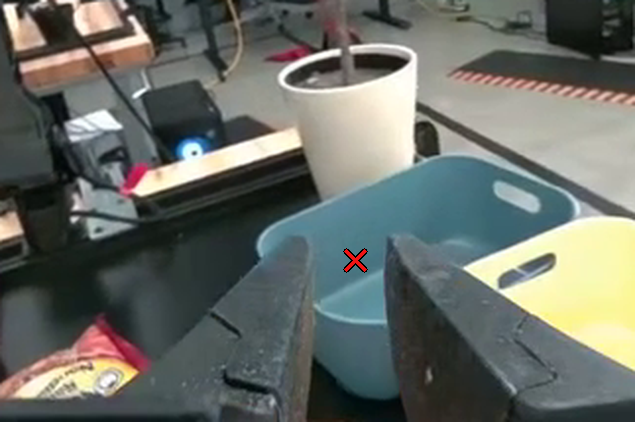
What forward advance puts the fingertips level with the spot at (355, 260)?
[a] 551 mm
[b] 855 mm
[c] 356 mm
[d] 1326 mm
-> c
